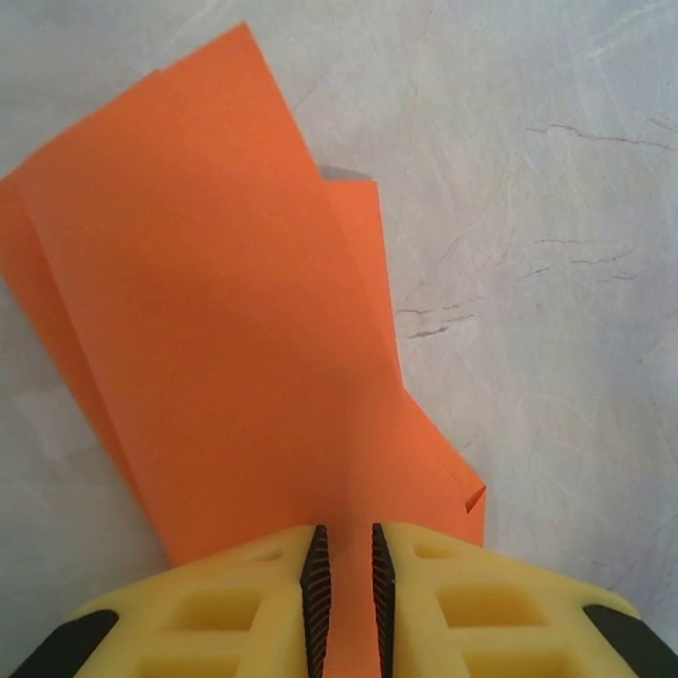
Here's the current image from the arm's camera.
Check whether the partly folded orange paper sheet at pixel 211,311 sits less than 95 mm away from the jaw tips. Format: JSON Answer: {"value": true}
